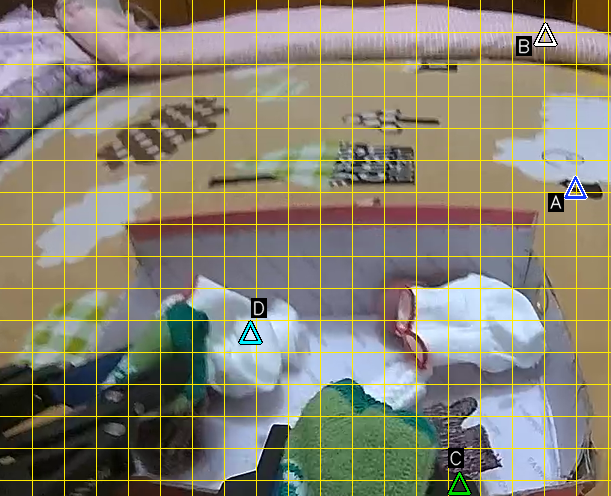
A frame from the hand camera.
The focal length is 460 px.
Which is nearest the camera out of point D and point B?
point D
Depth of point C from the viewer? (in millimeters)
80
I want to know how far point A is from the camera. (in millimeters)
425
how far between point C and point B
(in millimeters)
1018
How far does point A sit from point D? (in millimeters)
370
